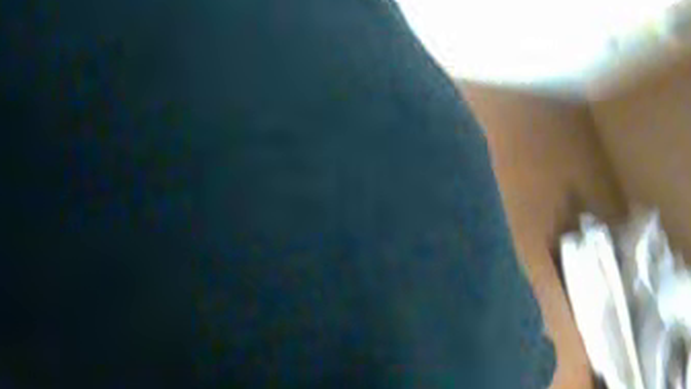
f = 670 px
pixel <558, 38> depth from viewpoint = 0.757 metres
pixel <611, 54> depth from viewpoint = 0.873 metres
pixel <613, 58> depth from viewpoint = 0.882 metres
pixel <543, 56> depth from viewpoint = 0.801 metres
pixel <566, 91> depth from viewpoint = 0.961 metres
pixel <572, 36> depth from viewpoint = 0.763 metres
